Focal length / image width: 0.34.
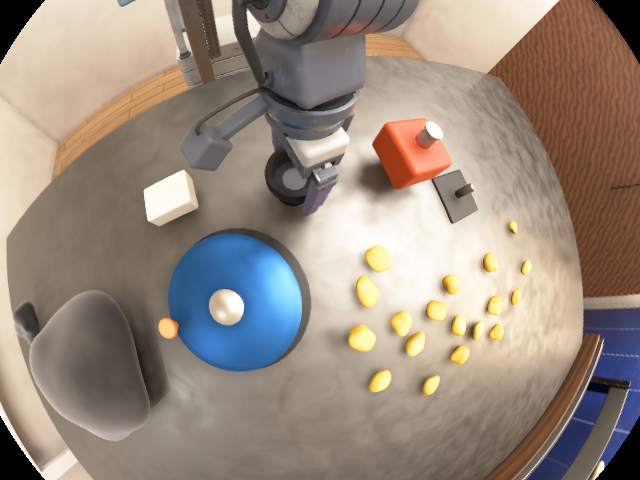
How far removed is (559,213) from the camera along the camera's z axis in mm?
456

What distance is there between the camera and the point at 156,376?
0.750ft

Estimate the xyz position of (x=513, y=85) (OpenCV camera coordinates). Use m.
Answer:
(1.124, -0.897, 0.686)

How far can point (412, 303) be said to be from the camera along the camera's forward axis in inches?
12.18

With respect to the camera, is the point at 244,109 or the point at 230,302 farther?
the point at 230,302

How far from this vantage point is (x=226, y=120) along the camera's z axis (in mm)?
116

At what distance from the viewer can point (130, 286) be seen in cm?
24.6

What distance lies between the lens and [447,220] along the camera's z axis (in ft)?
1.129

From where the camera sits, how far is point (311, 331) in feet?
0.922

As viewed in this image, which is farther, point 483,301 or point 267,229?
point 483,301

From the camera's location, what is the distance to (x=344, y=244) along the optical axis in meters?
0.308

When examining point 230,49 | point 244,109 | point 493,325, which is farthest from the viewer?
point 230,49

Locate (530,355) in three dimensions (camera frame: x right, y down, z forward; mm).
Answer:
(574, 315, 340)

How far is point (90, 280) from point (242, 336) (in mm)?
317

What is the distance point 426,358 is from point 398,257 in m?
0.180

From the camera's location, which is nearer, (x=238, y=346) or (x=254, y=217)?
(x=238, y=346)

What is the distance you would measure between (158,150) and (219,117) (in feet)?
0.401

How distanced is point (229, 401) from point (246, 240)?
242 mm

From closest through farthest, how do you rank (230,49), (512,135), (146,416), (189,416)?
(146,416)
(189,416)
(512,135)
(230,49)

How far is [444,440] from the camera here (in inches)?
10.78

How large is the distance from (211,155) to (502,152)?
0.667 metres

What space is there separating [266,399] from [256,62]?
1.189 feet

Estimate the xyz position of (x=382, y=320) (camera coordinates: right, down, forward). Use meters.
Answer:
(0.091, 0.118, 0.298)
